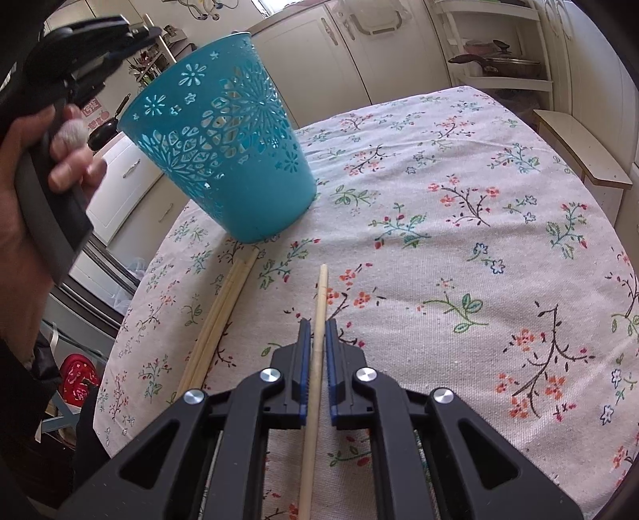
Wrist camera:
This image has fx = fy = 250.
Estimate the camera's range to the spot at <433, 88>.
723 mm.
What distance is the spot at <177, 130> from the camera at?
119 mm.
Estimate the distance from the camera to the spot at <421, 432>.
60 mm.
